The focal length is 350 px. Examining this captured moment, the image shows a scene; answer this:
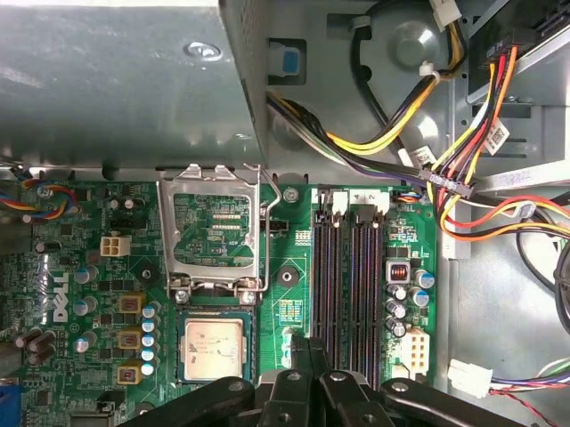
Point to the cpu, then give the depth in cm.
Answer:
[214, 347], 18.1 cm

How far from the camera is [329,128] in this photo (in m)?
0.200

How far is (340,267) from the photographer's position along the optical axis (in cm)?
18.3

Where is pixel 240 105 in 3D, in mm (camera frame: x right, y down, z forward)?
(-11, -28, 88)

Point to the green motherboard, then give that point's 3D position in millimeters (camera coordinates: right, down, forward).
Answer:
(294, 294), at (5, 41, 189)

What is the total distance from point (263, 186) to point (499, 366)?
0.570 feet

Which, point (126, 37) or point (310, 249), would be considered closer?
point (126, 37)

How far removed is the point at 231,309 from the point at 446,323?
0.121 metres

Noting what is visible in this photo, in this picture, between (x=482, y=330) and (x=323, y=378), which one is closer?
(x=323, y=378)

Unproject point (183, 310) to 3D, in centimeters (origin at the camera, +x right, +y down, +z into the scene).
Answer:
(-5.3, 4.9, 18.4)

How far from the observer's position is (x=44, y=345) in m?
0.179

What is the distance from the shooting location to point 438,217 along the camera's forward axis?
0.547 feet

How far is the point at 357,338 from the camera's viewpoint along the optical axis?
18.4cm

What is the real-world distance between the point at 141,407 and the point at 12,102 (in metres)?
0.164

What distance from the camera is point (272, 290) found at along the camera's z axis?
189 mm

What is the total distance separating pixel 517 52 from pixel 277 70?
0.375 feet

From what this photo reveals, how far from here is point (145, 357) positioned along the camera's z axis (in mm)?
179

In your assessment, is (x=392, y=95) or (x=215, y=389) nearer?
(x=215, y=389)

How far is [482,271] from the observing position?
0.205 m
